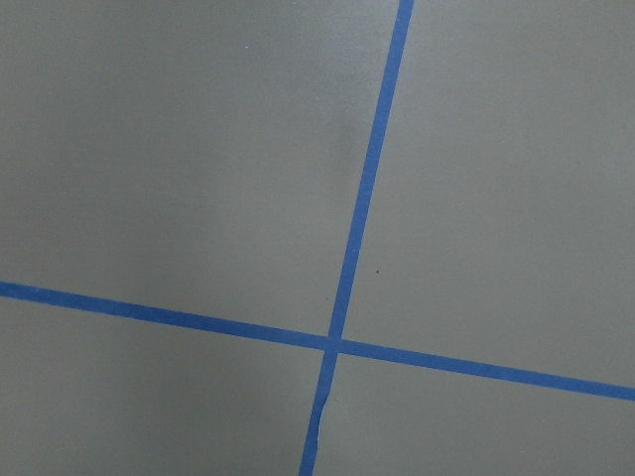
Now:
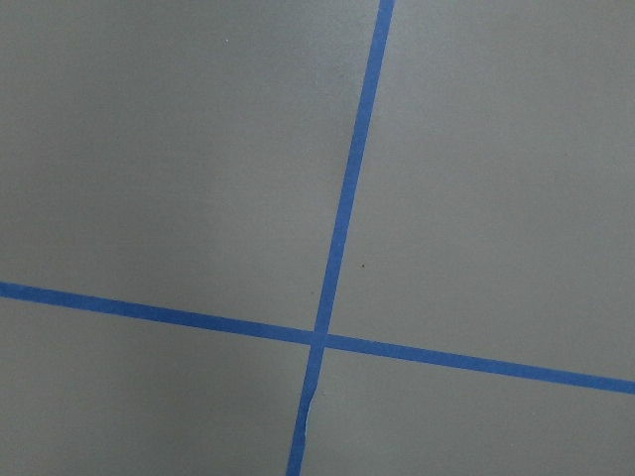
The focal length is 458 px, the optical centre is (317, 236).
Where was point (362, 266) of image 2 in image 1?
[376, 272]
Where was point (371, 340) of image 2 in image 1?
[384, 346]
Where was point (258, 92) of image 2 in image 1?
[276, 98]
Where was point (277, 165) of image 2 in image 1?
[293, 170]
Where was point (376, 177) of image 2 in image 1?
[391, 183]
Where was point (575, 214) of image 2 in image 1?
[587, 223]
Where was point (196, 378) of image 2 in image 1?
[210, 382]
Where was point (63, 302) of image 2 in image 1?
[77, 305]
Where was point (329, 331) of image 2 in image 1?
[343, 337]
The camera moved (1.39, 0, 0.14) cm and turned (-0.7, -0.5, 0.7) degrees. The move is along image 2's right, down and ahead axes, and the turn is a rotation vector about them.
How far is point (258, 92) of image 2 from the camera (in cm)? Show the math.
Same point in image 1: (276, 98)
Lens distortion: small
Without the rotation = (276, 98) rotated by (0.7, 0.5, -0.7) degrees = (278, 92)
Shift in x = 278 - 258 = 20 px
Pixels from centre = 278 - 317 = -39 px
Depth = (focal length * move right - pixels from centre * move ahead) / shift = (458 * 1.39 - (-39) * 0.14) / 20 = (636.62 - (-5.46)) / 20 = 642.08 / 20 = 32.1 cm
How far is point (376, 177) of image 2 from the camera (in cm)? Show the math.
Same point in image 1: (391, 183)
Lens distortion: small
Without the rotation = (391, 183) rotated by (0.7, 0.5, -0.7) degrees = (395, 176)
Shift in x = 395 - 376 = 19 px
Pixels from centre = 395 - 317 = 78 px
Depth = (focal length * move right - pixels from centre * move ahead) / shift = (458 * 1.39 - 78 * 0.14) / 19 = (636.62 - 10.92) / 19 = 625.7 / 19 = 32.9 cm
